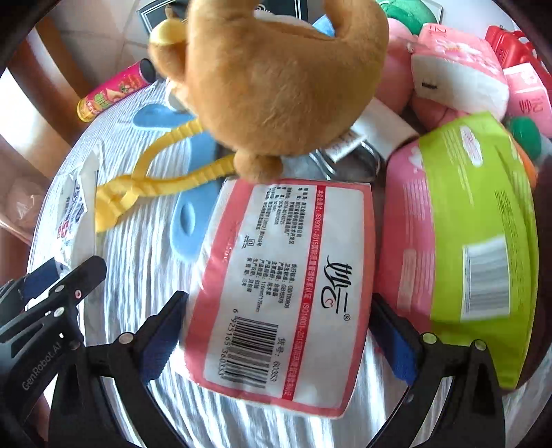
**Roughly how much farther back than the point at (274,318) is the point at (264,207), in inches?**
0.8in

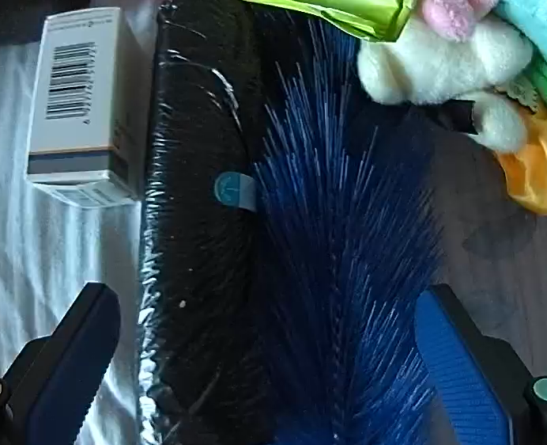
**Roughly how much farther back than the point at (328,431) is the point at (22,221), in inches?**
1.4in

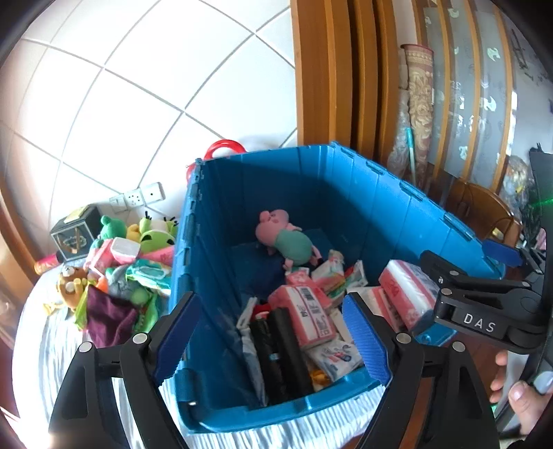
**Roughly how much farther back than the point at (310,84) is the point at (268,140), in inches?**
7.8in

